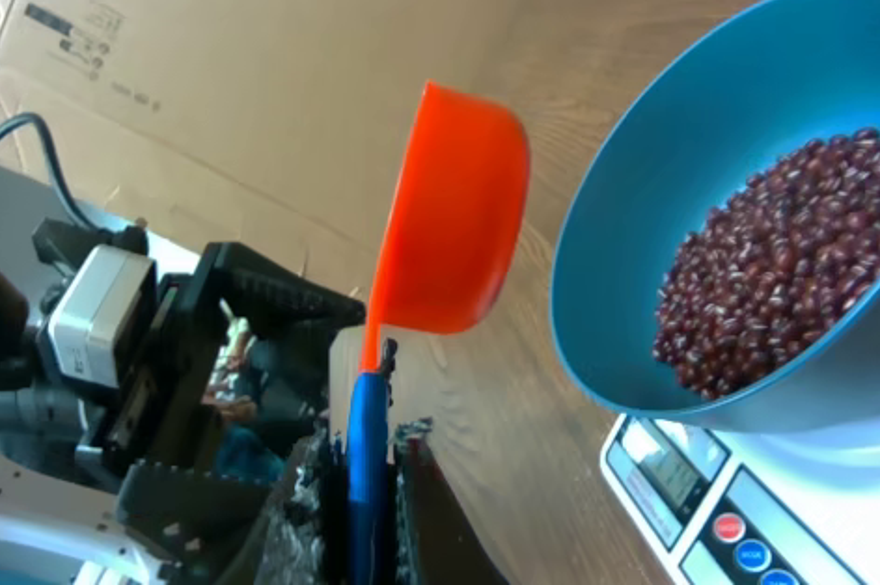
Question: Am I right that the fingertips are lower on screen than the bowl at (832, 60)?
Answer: yes

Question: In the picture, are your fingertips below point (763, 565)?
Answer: no

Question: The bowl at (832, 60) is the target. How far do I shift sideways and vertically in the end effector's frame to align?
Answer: 6.7 inches to the right / 1.6 inches up

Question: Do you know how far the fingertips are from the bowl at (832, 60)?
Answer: 9.5 inches

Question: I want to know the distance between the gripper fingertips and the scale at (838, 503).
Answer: 7.9 inches

